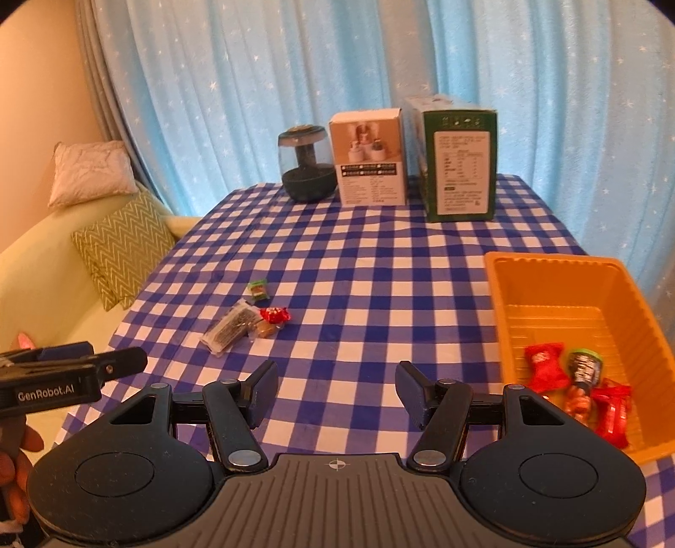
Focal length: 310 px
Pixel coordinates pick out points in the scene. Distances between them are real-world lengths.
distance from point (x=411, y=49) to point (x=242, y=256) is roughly 60.2cm
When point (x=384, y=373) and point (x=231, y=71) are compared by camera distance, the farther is point (x=231, y=71).
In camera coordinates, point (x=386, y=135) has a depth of 53.3cm.
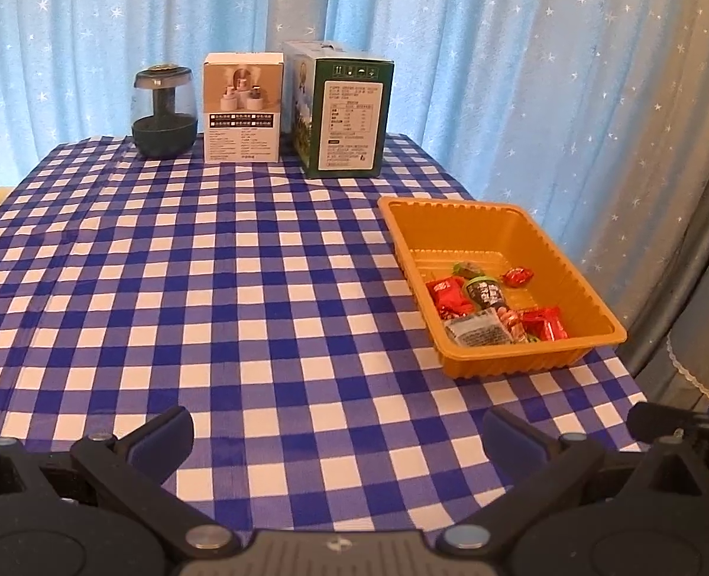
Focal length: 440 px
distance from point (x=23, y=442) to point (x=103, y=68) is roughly 99.6cm
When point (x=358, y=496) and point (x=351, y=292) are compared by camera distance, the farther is point (x=351, y=292).
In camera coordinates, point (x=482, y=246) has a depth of 60.0cm.
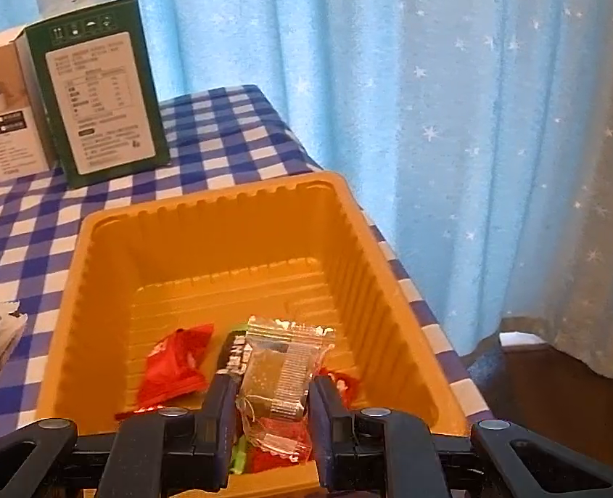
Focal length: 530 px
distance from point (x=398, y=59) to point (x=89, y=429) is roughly 77.5cm
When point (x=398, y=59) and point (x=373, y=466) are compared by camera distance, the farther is point (x=398, y=59).
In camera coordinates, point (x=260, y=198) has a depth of 43.8cm.
